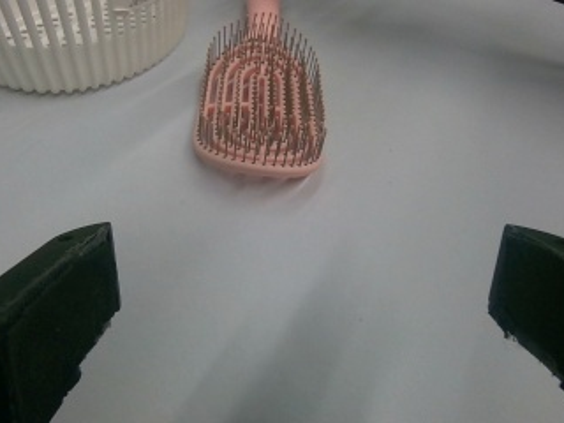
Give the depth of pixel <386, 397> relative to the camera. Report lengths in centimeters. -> 14.8 centimeters.
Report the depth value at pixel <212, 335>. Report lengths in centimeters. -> 15.1 centimeters.
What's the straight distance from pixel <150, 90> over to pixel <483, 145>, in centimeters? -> 22.2 centimeters.
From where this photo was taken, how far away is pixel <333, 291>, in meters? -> 0.173 meters.
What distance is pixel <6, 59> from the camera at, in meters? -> 0.193 meters.
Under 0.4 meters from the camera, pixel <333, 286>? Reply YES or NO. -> YES.
